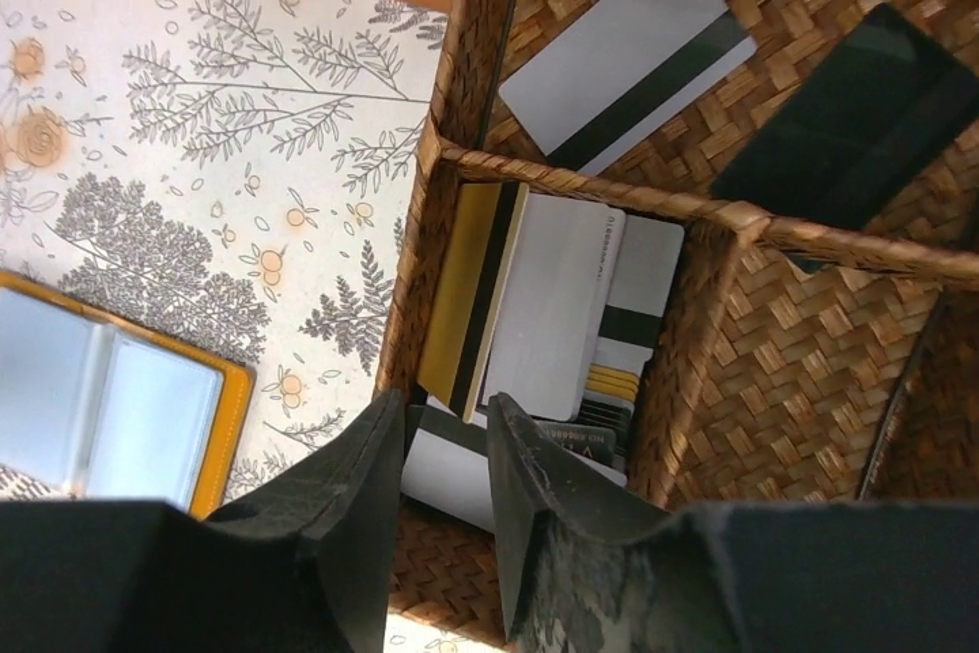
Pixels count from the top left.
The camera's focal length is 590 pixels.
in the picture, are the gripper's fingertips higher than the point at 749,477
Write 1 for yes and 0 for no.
1
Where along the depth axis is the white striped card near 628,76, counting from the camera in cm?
23.2 cm
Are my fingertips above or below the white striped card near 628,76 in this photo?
below
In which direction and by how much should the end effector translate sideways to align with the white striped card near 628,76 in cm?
right 7.2 cm
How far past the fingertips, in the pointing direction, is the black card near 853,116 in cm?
12.0 cm
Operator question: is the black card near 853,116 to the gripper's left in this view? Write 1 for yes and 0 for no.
0
